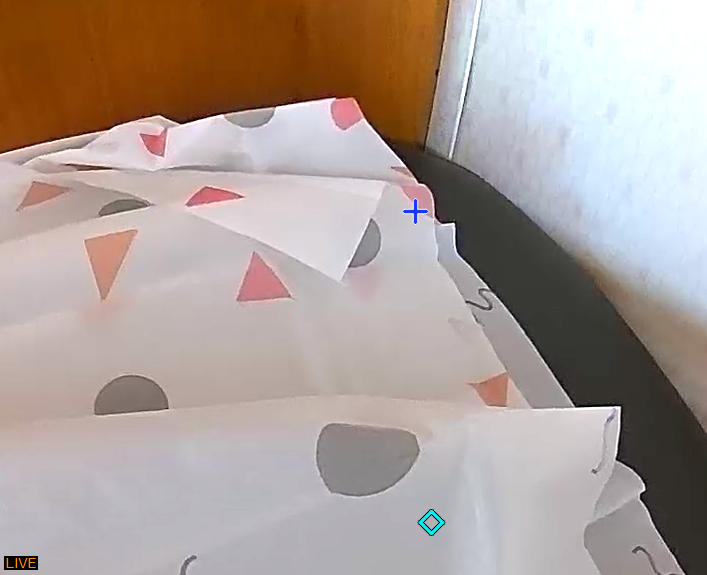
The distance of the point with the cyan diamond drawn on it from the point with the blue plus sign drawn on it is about 18.9 centimetres.
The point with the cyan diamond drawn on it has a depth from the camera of 17.7 centimetres.
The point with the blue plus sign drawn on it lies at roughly 32.9 centimetres from the camera.
